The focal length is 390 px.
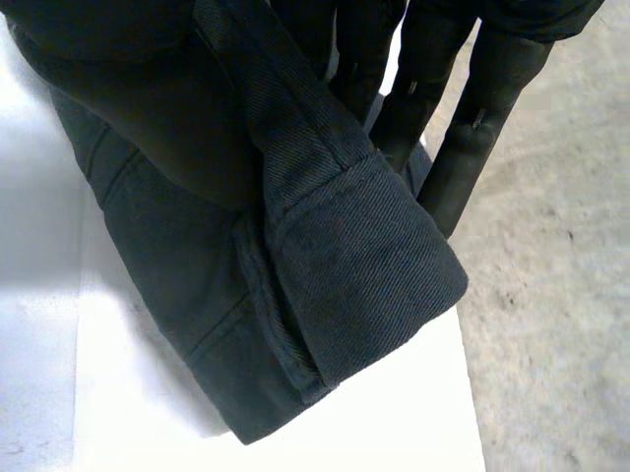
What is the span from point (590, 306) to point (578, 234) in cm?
9.4

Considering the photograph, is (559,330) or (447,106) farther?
(447,106)

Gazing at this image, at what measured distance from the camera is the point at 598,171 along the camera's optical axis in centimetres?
51.0

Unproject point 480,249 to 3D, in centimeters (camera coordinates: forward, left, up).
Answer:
(58.1, -25.4, -2.5)

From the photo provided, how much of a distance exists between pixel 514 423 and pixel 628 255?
0.264m

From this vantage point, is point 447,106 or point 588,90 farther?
point 447,106

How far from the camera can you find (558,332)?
510mm

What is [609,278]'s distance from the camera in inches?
19.19

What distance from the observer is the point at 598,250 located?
1.635ft

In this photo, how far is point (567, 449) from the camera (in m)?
0.486

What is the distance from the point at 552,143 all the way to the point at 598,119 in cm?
5.8

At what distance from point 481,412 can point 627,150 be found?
40.1 centimetres

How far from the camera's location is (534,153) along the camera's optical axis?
559 millimetres

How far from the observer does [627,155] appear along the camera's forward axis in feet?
1.624

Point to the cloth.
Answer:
[364,266]

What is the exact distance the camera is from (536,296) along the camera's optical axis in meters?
0.531

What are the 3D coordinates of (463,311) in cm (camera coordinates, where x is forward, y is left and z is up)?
(58.1, -22.8, -11.8)
